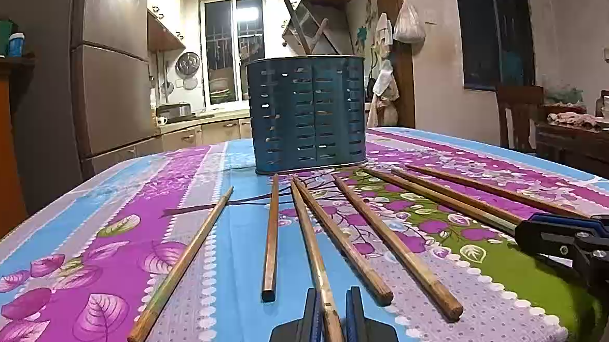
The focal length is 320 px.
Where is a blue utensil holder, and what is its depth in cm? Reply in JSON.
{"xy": [305, 101], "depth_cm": 35.8}
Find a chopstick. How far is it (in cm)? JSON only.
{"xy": [161, 296], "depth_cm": 13.8}
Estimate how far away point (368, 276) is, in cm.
15.0
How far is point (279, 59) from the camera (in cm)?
33.0
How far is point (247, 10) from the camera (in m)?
3.110
